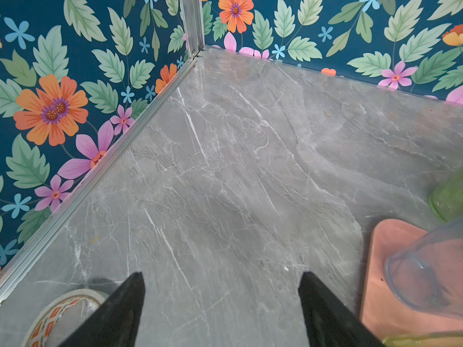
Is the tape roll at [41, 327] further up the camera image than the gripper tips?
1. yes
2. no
2
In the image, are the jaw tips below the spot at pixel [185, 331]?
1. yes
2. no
2
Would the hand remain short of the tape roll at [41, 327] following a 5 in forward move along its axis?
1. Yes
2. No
2
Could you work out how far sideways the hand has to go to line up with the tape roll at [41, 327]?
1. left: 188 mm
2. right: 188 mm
1
